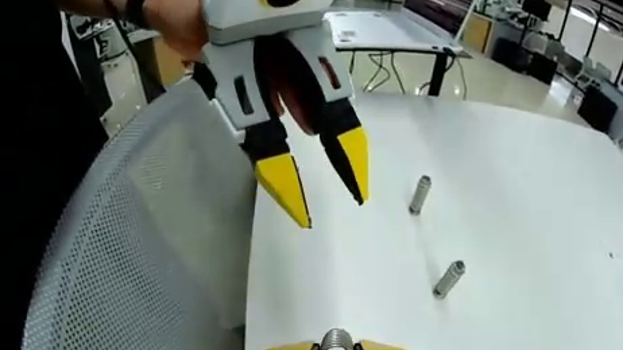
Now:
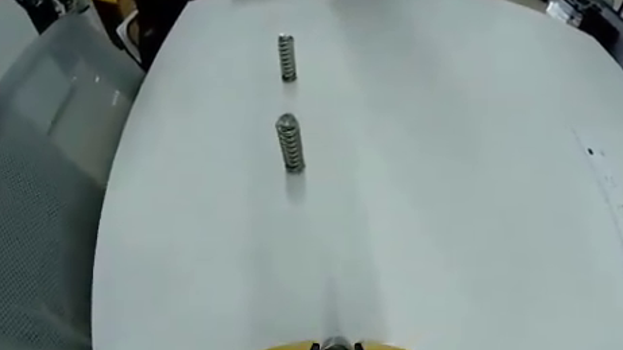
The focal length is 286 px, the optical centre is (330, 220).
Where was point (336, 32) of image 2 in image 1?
[433, 164]
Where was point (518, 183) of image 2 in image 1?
[569, 293]
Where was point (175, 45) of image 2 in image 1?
hidden
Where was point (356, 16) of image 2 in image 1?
[442, 146]
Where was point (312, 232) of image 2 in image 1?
[458, 342]
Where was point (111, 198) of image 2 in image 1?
[258, 305]
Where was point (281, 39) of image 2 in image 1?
[422, 182]
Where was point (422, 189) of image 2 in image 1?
[518, 305]
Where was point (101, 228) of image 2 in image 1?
[251, 335]
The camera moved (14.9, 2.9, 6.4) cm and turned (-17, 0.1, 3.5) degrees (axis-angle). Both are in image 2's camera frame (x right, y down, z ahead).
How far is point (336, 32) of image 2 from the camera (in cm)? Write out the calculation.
Match in image 1: (433, 164)
Lens distortion: too large to triangulate
Depth ≈ 32.5 cm
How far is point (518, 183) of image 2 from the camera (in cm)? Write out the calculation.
Match in image 1: (569, 293)
Lens distortion: too large to triangulate
Depth ≈ 23.2 cm
